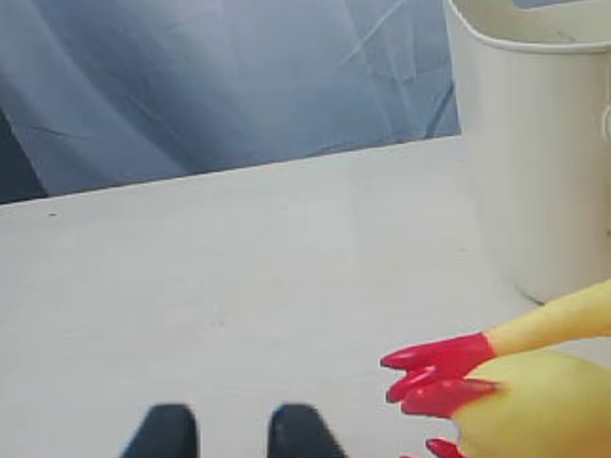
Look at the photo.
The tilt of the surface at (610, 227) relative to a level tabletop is 85 degrees.
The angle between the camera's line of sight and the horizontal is 28 degrees.
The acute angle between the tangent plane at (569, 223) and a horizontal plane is 84 degrees.
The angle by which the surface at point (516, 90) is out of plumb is 6 degrees.
